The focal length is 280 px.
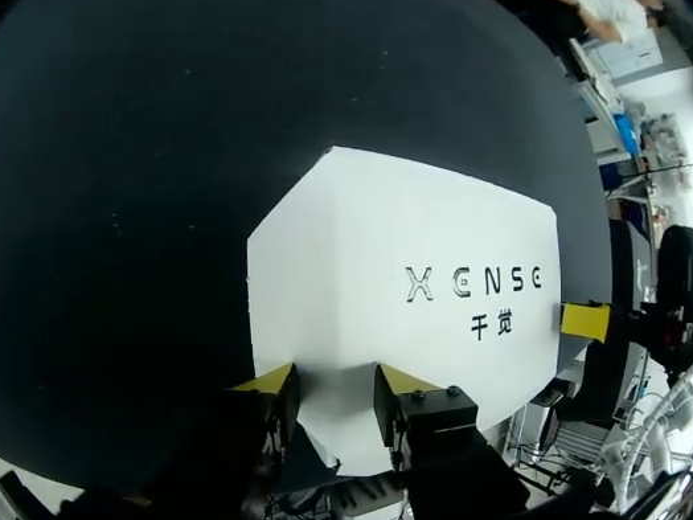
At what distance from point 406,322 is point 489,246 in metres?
0.073

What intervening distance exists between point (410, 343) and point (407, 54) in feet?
0.756

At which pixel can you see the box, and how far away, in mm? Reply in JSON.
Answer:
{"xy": [415, 245], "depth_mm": 127}

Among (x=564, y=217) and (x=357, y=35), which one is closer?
(x=357, y=35)

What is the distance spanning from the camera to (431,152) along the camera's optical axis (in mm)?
188

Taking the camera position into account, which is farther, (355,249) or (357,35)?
(357,35)

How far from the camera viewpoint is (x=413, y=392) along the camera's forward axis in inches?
3.21

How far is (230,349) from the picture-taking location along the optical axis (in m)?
0.128

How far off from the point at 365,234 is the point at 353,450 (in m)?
0.099

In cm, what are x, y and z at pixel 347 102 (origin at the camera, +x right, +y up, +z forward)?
(0.1, 10.5, 16.4)

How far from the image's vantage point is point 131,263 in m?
0.111

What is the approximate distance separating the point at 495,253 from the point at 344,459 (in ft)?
0.454

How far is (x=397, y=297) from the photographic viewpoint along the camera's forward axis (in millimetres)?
120

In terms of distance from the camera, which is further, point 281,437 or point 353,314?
point 353,314

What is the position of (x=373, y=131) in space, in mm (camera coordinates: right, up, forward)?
(18, 85, 170)

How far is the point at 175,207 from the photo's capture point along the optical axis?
122mm

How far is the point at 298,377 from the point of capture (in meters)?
0.109

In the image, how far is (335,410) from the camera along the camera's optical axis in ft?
0.350
